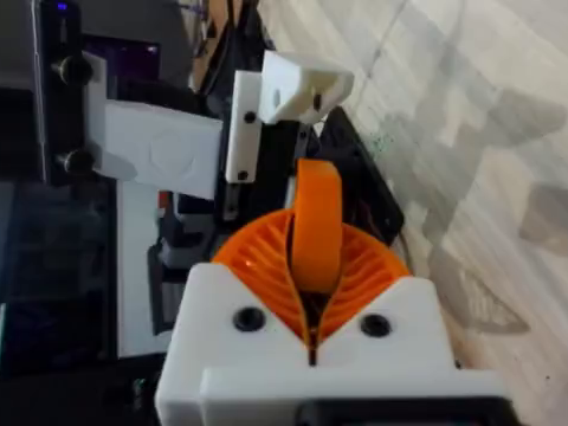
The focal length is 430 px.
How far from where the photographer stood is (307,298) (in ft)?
0.55

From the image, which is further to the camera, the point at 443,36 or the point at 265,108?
the point at 443,36

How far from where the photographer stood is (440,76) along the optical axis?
37.5 cm

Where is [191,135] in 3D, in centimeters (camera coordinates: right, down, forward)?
(-6.3, -5.3, 29.6)

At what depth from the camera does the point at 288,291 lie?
159 millimetres

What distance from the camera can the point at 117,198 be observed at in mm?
3342

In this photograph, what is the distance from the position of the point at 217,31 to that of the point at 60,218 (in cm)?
251.3

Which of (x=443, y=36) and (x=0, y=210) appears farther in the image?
(x=0, y=210)

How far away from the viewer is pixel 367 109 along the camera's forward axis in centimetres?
48.4

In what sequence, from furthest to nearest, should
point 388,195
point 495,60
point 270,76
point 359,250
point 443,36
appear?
point 388,195 → point 443,36 → point 495,60 → point 270,76 → point 359,250

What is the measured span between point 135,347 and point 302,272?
10.021 ft

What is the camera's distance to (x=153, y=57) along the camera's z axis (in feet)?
6.20

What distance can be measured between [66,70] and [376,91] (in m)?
0.31

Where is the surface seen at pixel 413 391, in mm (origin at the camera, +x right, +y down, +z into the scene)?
(31, 43, 104)

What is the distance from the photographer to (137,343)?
9.650 ft

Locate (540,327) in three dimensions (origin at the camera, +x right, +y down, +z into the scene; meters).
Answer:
(0.172, 0.077, 0.285)

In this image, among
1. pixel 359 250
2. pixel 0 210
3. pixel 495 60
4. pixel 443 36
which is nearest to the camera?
pixel 359 250

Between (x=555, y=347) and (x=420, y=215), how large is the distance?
0.16 m

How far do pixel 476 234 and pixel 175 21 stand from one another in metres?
3.05

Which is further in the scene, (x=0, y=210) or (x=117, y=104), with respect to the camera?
(x=0, y=210)

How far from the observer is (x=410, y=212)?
0.41m

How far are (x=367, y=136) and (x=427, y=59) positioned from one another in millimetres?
115

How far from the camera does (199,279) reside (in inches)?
6.10
